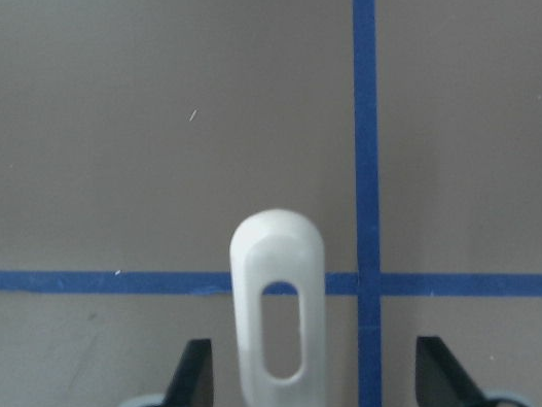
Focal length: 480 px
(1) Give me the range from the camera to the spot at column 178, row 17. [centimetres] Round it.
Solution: ~21 cm
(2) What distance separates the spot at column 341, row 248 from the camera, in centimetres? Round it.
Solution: ~21 cm
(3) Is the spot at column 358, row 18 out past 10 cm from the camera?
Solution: yes
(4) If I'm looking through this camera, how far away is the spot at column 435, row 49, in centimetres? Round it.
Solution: ~21 cm
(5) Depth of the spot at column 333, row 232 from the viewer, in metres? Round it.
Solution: ~0.21 m
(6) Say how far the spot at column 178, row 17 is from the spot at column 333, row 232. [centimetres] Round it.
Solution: ~12 cm
